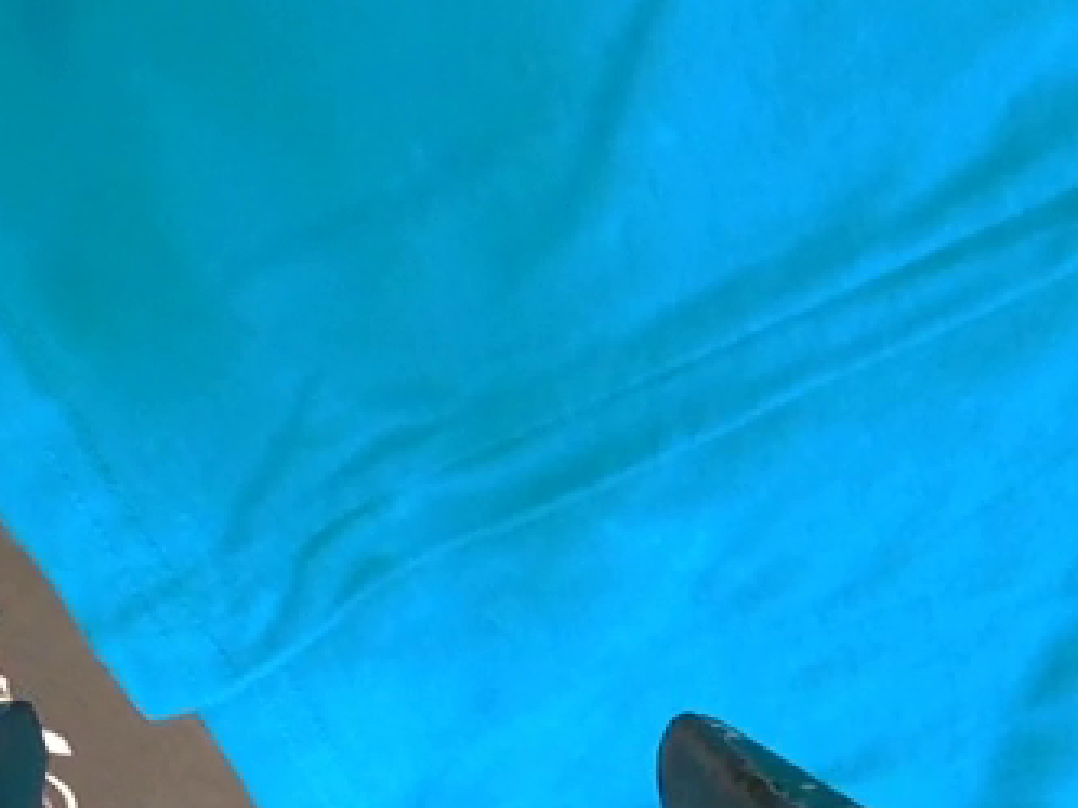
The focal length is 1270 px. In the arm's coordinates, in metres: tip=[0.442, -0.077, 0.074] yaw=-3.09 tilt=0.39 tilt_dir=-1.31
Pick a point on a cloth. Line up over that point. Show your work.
Cloth: pixel (524, 274)
Going straight down, the gripper lands at: (385, 522)
Offset right in the picture ≈ 0.019 m
Offset up in the picture ≈ 0.041 m
Picture right, in the arm's axes = (cos(yaw), sin(yaw)) = (cos(-3.09), sin(-3.09)) = (-0.999, -0.052)
Picture up, in the arm's axes = (-sin(yaw), cos(yaw)) = (0.052, -0.999)
Move = offset right × picture right + offset up × picture up = 0.019 × (-0.999, -0.052) + 0.041 × (0.052, -0.999) = (-0.017, -0.042) m
Target = tip + move = (0.442, -0.077) + (-0.017, -0.042) = (0.425, -0.119) m
Length of the move = √((-0.017)² + (-0.042)²) = 0.045 m
Lined up already (within 0.02 m)? 0.045 ≥ 0.02, so no
